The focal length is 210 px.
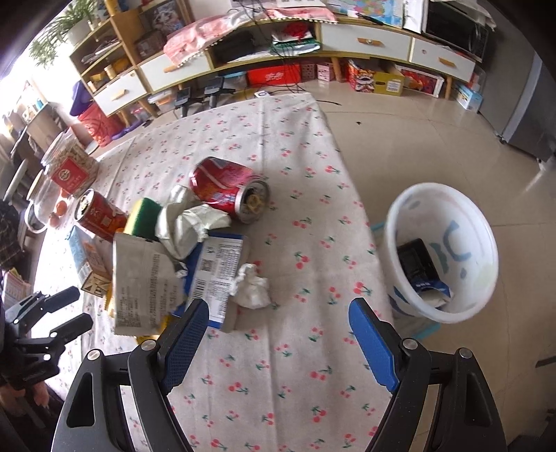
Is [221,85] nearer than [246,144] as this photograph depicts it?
No

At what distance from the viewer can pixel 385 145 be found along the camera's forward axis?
0.665m

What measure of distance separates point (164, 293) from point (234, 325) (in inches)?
2.81

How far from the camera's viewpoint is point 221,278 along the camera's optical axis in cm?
18.6

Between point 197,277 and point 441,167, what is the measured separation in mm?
872

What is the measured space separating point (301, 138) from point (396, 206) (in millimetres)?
162

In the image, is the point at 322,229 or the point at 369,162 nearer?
the point at 322,229

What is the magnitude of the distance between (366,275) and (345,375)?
98mm

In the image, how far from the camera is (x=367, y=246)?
0.208 meters

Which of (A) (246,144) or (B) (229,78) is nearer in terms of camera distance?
(A) (246,144)

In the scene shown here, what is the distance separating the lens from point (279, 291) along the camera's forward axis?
0.197m

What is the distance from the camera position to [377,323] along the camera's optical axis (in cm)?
8.5

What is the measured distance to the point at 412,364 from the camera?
5.7 cm

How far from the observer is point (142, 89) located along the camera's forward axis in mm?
758

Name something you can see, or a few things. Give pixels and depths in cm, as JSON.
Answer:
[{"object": "white bin", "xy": [441, 250], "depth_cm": 31.7}, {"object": "tipped red can", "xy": [226, 188], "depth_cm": 21.2}, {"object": "crumpled tissue", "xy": [252, 287], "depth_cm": 18.5}]

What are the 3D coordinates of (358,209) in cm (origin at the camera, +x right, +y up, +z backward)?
(8.9, 3.9, -22.7)

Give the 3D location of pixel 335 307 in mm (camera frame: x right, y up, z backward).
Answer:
(53, -58, -189)

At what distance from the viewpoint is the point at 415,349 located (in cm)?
6.4
